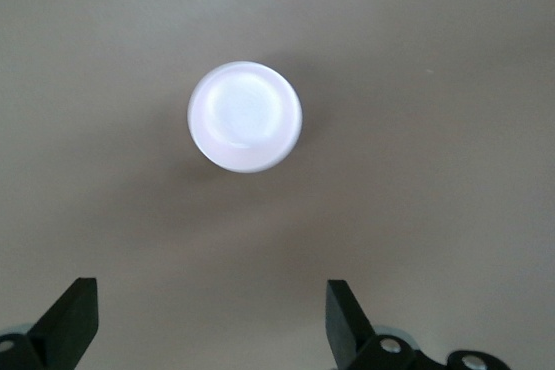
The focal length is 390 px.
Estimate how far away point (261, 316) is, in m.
0.54
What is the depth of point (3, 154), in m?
0.46
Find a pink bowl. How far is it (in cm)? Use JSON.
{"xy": [245, 117], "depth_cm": 46.1}
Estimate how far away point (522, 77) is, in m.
0.47
